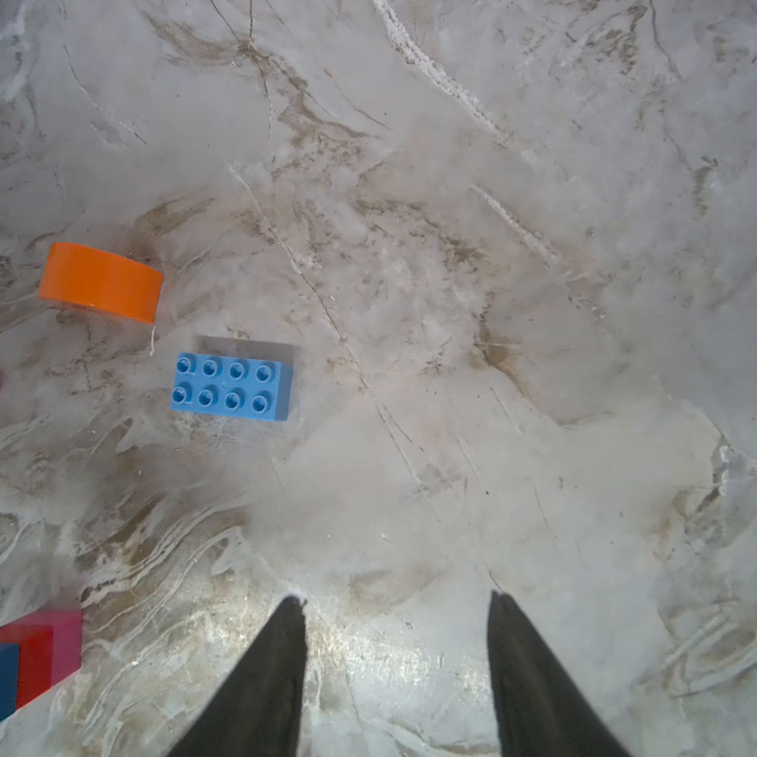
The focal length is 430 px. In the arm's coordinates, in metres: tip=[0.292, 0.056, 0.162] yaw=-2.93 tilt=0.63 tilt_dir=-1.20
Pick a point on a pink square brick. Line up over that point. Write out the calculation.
Pink square brick: pixel (62, 619)
Spot straight below the gripper: (432, 514)
Offset right in the picture ≈ -0.217 m
Offset up in the picture ≈ -0.060 m
Picture right, in the arm's axes = (cos(yaw), sin(yaw)) = (cos(-2.93), sin(-2.93)) = (-0.978, -0.210)
Picture up, in the arm's axes = (-sin(yaw), cos(yaw)) = (0.210, -0.978)
Move = offset right · picture right + offset up · picture up = -0.217 · (-0.978, -0.210) + (-0.060) · (0.210, -0.978) = (0.200, 0.104) m
Goal = tip + move = (0.292, 0.056) + (0.200, 0.104) = (0.492, 0.160) m
Length of the move = √(0.200² + 0.104²) = 0.225 m
Lined up before moving (within 0.02 m)? 0.225 ≥ 0.02, so no
